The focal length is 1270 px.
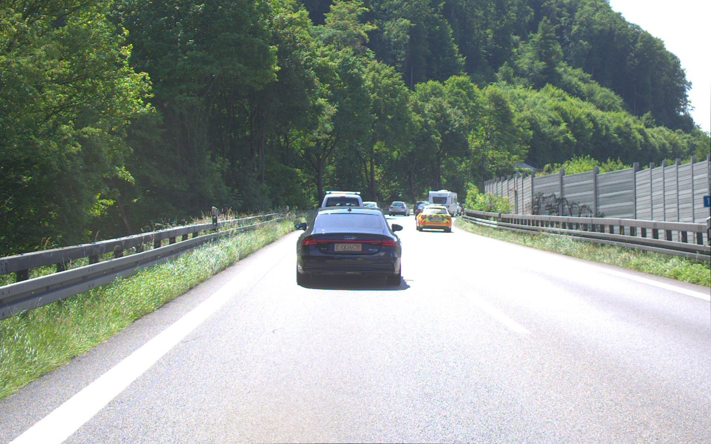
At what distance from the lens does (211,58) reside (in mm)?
68061

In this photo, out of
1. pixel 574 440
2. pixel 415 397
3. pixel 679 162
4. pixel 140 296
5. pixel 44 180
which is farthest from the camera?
pixel 679 162

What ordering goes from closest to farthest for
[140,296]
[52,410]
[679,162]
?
[52,410] → [140,296] → [679,162]

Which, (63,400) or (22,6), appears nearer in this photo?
(63,400)

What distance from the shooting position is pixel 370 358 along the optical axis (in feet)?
40.6

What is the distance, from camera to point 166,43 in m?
67.4

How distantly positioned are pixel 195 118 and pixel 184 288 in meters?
54.3

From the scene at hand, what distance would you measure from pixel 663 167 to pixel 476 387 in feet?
137

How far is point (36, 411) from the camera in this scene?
30.2 ft

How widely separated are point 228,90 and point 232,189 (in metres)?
6.86

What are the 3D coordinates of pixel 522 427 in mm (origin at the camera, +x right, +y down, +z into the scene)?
(1165, 1433, 8720)

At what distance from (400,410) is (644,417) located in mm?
1780

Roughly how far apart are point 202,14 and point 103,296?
53990 mm

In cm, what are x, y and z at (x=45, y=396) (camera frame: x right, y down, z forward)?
(-241, 139, 991)

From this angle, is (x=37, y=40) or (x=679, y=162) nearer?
(x=37, y=40)

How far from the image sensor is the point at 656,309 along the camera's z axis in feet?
62.1

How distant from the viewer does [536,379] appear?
11.1 metres

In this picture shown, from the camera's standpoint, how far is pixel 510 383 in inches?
429

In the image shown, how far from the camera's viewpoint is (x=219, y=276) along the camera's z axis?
24340mm

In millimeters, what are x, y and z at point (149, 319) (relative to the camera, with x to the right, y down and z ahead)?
(-2595, 1291, 16190)

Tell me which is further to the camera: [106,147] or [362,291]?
[106,147]

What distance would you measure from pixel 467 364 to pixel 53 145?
44.9 feet

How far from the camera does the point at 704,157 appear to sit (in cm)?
4468
